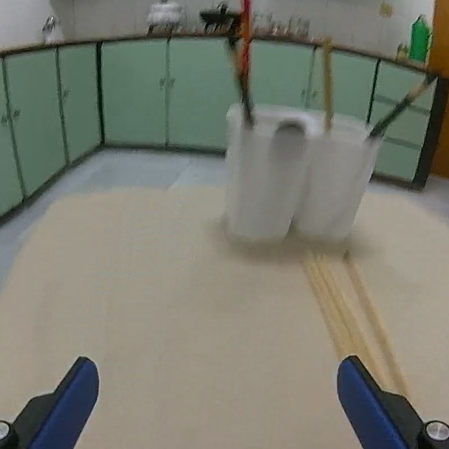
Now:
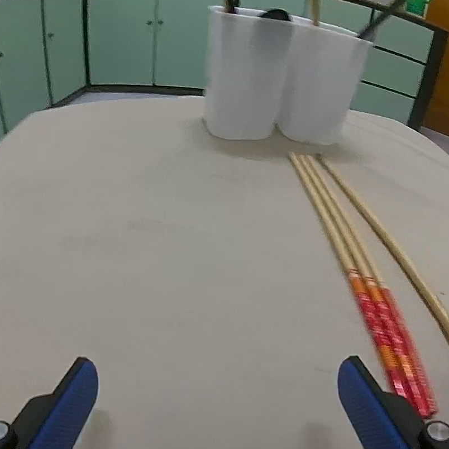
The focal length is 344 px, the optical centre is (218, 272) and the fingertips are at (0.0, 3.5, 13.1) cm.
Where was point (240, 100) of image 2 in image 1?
[259, 206]
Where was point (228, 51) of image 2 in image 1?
[247, 161]
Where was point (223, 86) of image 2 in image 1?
[242, 192]
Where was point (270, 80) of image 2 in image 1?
[286, 185]
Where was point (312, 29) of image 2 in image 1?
[325, 140]
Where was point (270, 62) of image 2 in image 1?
[286, 172]
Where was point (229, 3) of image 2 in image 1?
[247, 111]
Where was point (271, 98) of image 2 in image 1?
[287, 202]
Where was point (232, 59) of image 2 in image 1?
[250, 168]
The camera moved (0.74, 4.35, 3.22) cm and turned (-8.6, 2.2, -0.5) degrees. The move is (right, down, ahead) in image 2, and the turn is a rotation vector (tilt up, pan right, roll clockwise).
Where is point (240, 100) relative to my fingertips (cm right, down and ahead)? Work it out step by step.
In image 1: (259, 206)
Lens distortion: too large to triangulate
Depth by eye ≈ 27.6 cm
Right of the camera ≈ 2.0 cm
Down from the camera ≈ -15.1 cm
Offset = (right, down, depth) - fingertips = (2.0, -15.1, 27.6) - (0.0, 3.5, 13.1) = (2.0, -18.6, 14.5) cm
Would closing now pinch that exact spot? no
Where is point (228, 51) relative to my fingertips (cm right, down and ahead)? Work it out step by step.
In image 1: (247, 161)
Lens distortion: too large to triangulate
Depth by eye ≈ 24.0 cm
Right of the camera ≈ 0.8 cm
Down from the camera ≈ -18.1 cm
Offset = (right, down, depth) - fingertips = (0.8, -18.1, 24.0) - (0.0, 3.5, 13.1) = (0.8, -21.6, 10.9) cm
Would closing now pinch that exact spot? no
